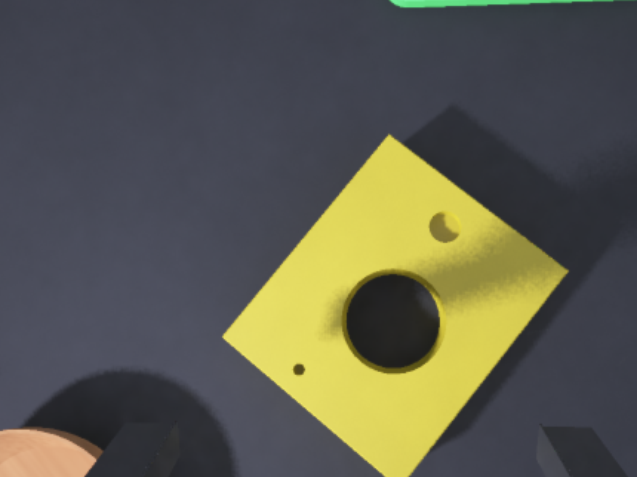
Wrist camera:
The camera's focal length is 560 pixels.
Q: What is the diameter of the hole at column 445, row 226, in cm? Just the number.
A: 1.2
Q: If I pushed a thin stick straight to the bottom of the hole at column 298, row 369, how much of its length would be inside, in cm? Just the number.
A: 0.6
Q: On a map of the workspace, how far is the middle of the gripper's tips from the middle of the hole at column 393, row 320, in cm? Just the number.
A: 3.4
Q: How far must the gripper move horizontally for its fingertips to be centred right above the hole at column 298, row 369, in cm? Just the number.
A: 2.8
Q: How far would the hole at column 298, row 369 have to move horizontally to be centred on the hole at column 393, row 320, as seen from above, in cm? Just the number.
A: 3.8
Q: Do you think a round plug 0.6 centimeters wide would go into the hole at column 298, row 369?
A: No.
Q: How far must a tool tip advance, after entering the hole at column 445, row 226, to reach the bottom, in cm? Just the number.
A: 0.5
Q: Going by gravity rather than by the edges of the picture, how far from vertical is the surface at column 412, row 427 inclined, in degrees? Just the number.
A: 90
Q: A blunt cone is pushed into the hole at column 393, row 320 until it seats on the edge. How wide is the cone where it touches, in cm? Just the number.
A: 3.7
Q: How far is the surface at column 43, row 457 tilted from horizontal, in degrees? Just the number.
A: 0
